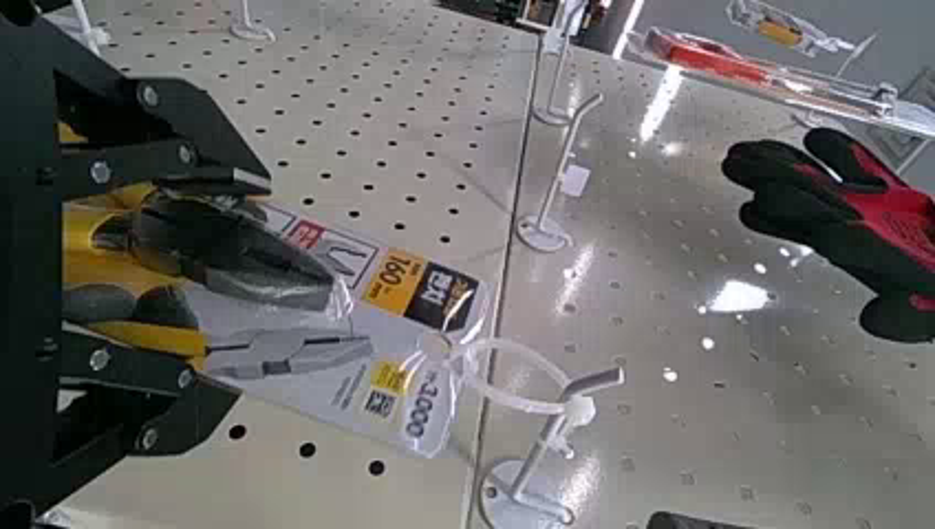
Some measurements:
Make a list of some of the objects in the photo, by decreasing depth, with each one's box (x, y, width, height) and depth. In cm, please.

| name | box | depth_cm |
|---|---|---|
| white metal hook | [534, 0, 53, 128] | 44.0 |
| white metal hook | [229, 0, 47, 42] | 43.1 |
| red packaged tool | [646, 29, 121, 55] | 36.5 |
| white metal hook | [516, 93, 88, 158] | 31.7 |
| red and black glove | [721, 128, 214, 214] | 26.1 |
| white metal hook | [479, 368, 145, 161] | 19.0 |

